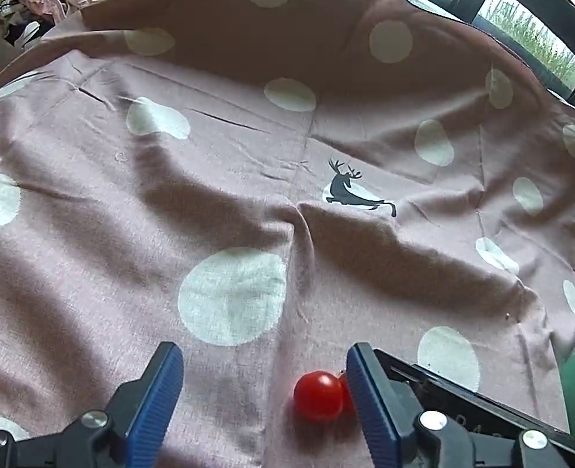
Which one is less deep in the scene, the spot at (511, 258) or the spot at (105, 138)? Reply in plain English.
the spot at (105, 138)
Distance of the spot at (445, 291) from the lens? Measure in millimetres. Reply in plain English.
279 mm from the camera.
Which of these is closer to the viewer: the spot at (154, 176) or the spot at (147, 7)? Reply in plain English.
It looks like the spot at (154, 176) is nearer.
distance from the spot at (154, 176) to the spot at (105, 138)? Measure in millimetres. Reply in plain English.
It comes to 70 mm.
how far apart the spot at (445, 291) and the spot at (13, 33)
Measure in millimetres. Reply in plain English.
roughly 616 mm
